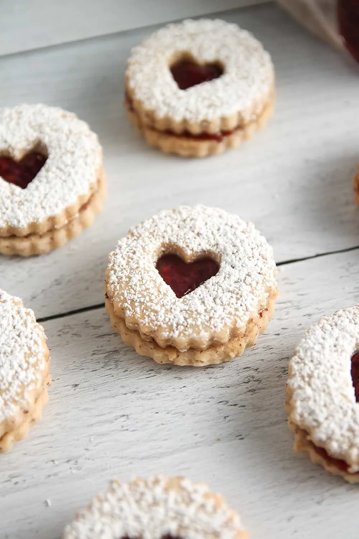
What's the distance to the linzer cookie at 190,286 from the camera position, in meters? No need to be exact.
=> 0.33
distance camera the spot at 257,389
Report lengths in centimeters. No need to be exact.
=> 32
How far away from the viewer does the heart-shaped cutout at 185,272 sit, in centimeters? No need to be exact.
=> 34
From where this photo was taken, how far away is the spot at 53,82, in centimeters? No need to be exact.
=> 41
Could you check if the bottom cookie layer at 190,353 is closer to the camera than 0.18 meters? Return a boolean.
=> False
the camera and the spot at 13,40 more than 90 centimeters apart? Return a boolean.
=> False
